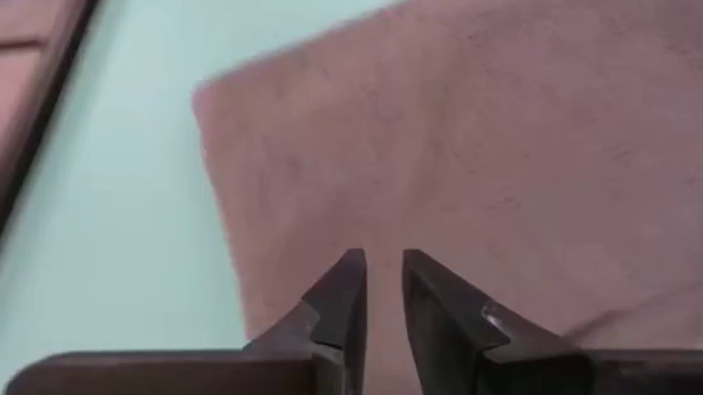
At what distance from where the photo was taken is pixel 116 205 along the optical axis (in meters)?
0.276

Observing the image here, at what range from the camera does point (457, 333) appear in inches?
2.59

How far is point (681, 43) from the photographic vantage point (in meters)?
0.234

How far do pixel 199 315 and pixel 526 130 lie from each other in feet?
0.724

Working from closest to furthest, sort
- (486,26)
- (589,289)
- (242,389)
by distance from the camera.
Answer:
(242,389)
(589,289)
(486,26)

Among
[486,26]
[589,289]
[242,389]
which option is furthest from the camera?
[486,26]

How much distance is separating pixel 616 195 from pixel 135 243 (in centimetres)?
28.5

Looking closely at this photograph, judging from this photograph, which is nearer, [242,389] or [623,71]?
[242,389]

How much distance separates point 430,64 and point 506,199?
10.9cm

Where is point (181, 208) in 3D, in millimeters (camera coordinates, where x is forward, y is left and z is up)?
(264, 112, -7)

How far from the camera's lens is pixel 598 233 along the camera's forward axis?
0.205 m

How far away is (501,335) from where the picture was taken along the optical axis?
0.062m

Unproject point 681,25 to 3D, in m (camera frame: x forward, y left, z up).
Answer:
(0.239, -0.194, 0.101)

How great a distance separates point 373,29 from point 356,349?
0.269 m

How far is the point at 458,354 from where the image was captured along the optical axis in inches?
2.59

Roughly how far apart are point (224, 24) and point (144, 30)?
0.247 feet

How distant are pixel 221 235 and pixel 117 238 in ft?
0.249

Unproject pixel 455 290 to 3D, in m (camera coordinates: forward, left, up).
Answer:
(0.080, -0.020, -0.018)

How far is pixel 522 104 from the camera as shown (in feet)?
0.813

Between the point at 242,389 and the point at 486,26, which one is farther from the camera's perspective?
the point at 486,26

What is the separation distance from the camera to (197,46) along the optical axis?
0.323 meters

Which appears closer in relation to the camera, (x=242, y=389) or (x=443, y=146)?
(x=242, y=389)

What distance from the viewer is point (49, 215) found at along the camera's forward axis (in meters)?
0.284
